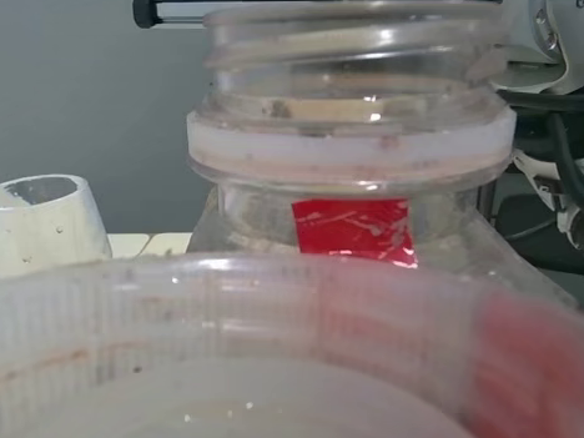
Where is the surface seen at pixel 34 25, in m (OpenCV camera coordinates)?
(-0.301, -0.226, 0.567)

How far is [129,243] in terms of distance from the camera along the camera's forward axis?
56.9 centimetres

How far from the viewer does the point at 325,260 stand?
157 mm

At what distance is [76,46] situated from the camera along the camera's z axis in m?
0.570

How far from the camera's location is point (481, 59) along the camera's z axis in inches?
6.72

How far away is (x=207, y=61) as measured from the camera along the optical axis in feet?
0.632

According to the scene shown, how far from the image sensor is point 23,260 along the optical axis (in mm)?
233

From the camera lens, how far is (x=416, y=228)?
16.4 cm

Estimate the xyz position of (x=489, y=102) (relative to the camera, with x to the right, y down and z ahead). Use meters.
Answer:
(0.062, -0.037, 0.156)

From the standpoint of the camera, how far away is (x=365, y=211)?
0.160 metres

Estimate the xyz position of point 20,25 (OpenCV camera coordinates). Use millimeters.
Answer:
(-318, -227, 568)

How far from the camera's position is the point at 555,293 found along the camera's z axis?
211 millimetres
